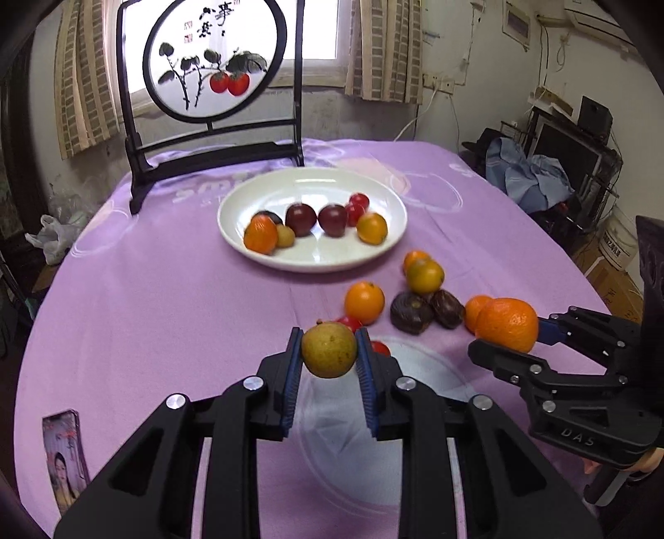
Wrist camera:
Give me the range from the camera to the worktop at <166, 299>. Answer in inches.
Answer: Roughly 9.7 inches from the viewpoint.
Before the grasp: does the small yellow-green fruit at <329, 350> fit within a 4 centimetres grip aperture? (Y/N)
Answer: Y
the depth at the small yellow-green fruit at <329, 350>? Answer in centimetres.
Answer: That's 9.6 centimetres.
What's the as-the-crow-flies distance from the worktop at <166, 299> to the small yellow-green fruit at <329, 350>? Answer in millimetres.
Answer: 235 millimetres
